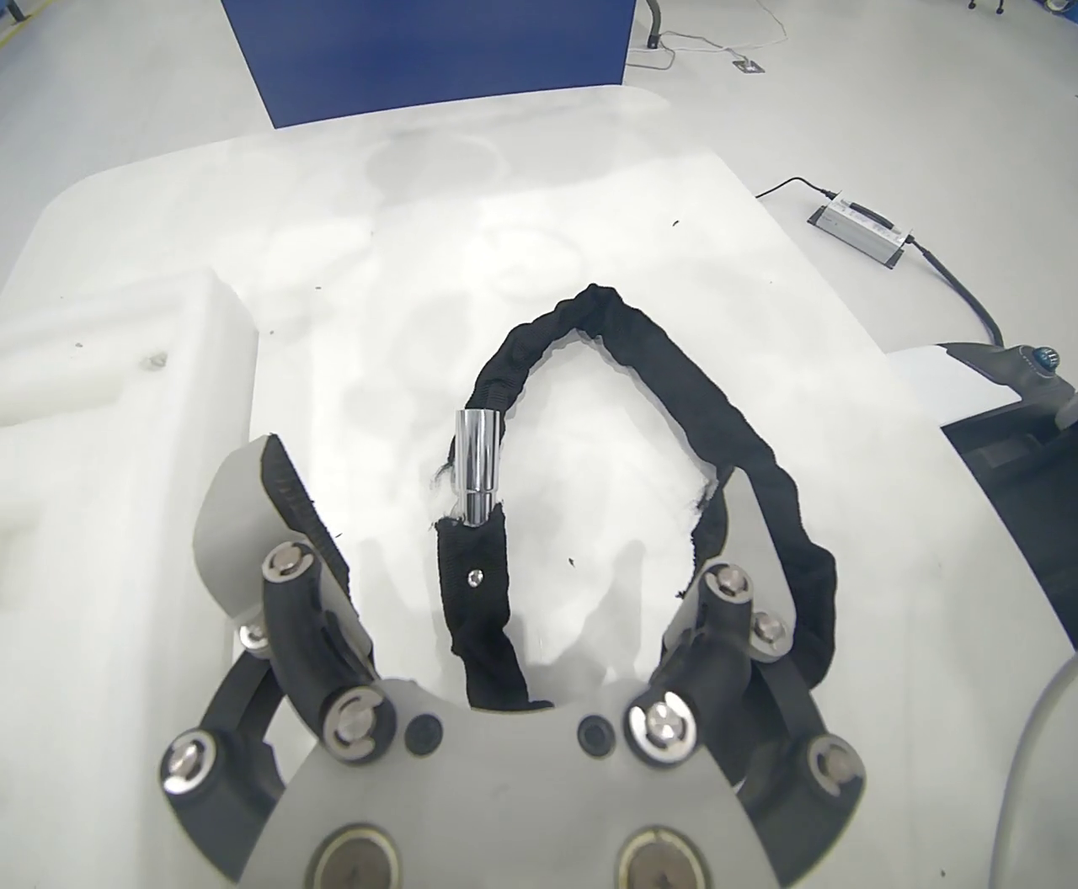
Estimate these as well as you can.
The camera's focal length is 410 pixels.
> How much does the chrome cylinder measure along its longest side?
0.05 metres
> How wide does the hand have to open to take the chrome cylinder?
0.02 metres
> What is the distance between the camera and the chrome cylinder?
0.17 metres
